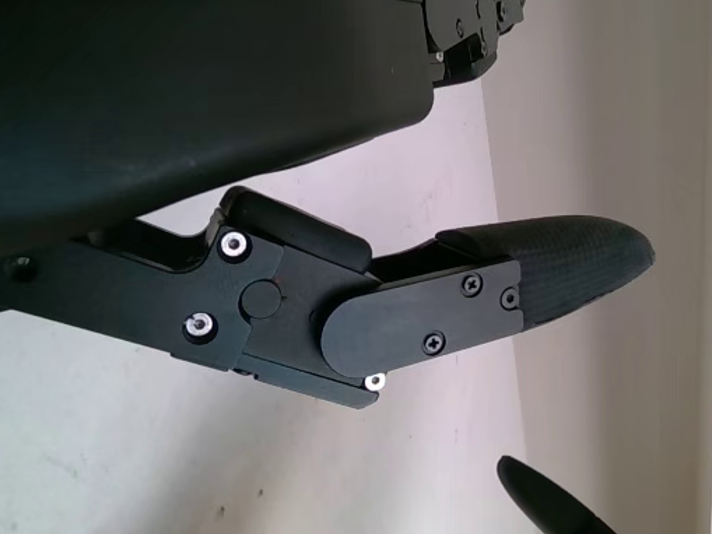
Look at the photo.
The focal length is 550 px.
**Question:** distance camera the surface at column 120, row 390
Give it in centimetres. Format: JSON
**Answer:** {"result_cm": 19.0}

**Question:** Estimate how far from the lens the surface at column 34, row 512 is. Give it in centimetres. Format: JSON
**Answer:** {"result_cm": 16.7}

**Question:** If I'm looking through this camera, how far away is the surface at column 24, row 459 (centimetres)? Format: JSON
**Answer:** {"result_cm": 16.4}

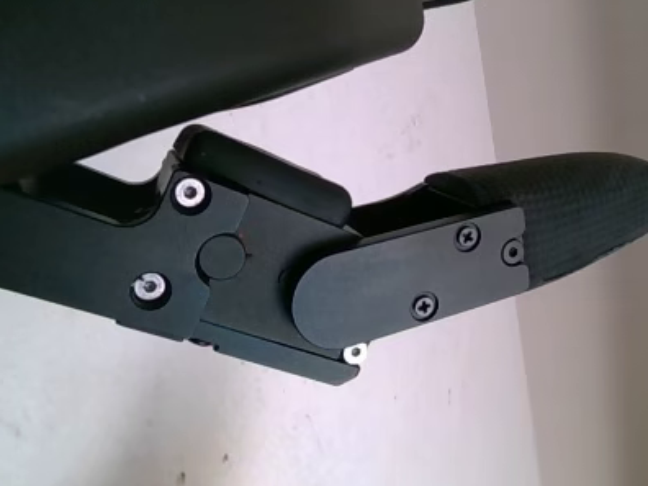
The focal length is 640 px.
**Question:** distance camera the surface at column 218, row 483
Give it in centimetres. Format: JSON
**Answer:** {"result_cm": 25.7}

**Question:** Estimate how far from the lens the surface at column 151, row 377 is. Give it in centimetres. Format: JSON
**Answer:** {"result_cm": 22.7}

**Question:** If I'm looking through this camera, how far away is the surface at column 179, row 439 (centimetres)? Format: JSON
**Answer:** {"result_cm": 23.8}

